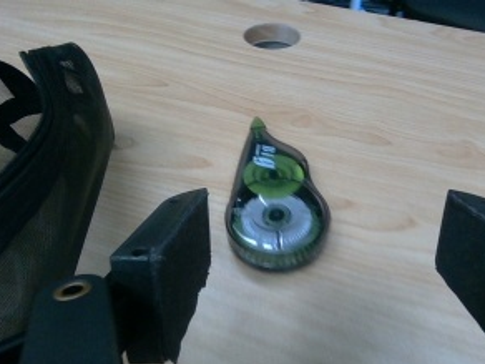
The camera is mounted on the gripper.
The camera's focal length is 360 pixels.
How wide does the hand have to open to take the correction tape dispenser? 5.1 centimetres
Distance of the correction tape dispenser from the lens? 16.8 centimetres
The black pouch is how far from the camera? 9.9 centimetres
